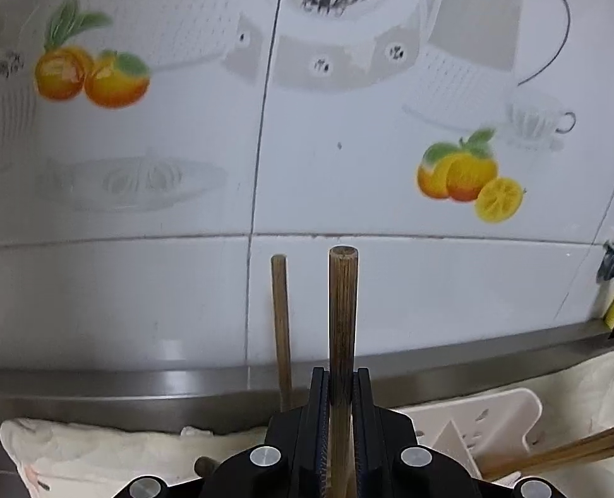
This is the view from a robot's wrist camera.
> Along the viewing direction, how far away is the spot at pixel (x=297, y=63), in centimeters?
18.6 centimeters
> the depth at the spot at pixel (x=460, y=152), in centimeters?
23.4 centimeters
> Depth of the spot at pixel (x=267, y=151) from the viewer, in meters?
0.207 meters
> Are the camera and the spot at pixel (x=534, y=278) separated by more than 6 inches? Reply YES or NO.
YES
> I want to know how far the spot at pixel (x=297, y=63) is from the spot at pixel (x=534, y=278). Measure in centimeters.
28.1 centimeters
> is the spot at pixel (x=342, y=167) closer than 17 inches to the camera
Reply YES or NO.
YES
